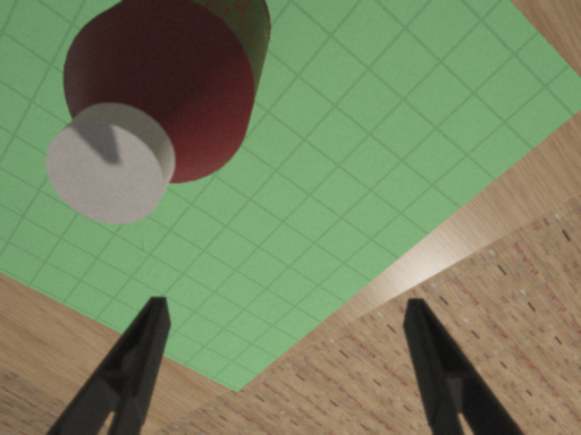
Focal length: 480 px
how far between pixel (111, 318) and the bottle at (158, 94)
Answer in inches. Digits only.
12.2

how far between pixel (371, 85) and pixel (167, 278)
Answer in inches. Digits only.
8.3

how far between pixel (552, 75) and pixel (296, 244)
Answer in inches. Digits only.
7.6

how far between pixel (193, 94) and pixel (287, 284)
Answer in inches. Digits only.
9.8

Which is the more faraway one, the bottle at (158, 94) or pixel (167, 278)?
pixel (167, 278)

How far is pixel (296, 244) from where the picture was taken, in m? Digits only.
0.354

